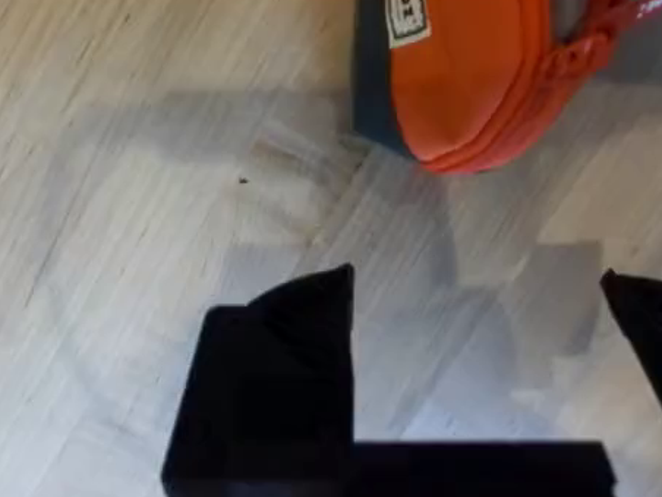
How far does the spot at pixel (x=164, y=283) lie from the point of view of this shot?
~256 millimeters

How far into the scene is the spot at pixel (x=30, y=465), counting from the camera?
~262 millimeters

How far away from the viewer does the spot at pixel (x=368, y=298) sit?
~263 millimeters

